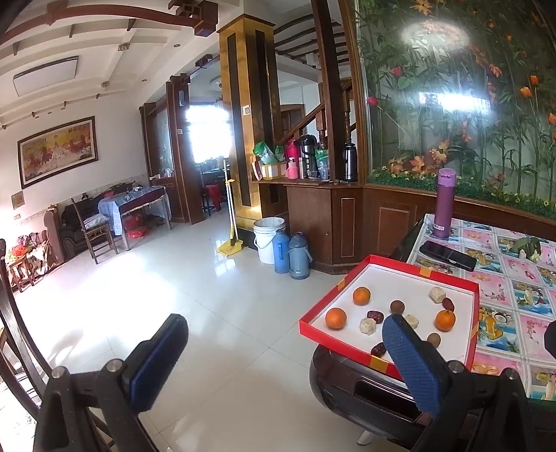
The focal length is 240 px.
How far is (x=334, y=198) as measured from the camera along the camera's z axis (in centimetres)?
169.1

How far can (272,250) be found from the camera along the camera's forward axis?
2.099 meters

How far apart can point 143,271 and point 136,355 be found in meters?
2.666

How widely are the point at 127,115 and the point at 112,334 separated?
14.952 feet

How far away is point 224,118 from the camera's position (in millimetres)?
2278

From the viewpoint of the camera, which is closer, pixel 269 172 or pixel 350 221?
pixel 350 221

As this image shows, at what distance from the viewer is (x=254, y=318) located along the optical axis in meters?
1.482

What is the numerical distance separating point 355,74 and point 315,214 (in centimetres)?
115.8

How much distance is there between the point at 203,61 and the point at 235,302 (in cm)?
310.5

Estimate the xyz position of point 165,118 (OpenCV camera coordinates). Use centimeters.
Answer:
(-210.1, -205.2, 370.9)

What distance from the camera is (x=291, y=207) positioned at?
1.982 metres

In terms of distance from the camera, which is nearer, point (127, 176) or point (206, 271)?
point (206, 271)

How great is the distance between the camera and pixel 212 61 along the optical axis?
2487 mm

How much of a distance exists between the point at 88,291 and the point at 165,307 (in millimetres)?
1251

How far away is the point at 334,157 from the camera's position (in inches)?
68.29

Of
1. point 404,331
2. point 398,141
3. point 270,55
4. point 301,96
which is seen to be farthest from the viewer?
point 301,96

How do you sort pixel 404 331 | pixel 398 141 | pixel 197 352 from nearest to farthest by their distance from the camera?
pixel 404 331
pixel 197 352
pixel 398 141

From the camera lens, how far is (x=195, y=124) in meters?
4.348

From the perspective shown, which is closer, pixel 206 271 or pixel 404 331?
pixel 404 331

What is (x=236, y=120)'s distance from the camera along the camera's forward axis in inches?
86.09

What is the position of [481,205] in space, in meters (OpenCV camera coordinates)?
(1.299, -0.168, 1.077)

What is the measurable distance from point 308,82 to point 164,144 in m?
3.624

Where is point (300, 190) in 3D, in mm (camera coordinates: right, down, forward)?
(179, -285, 1849)
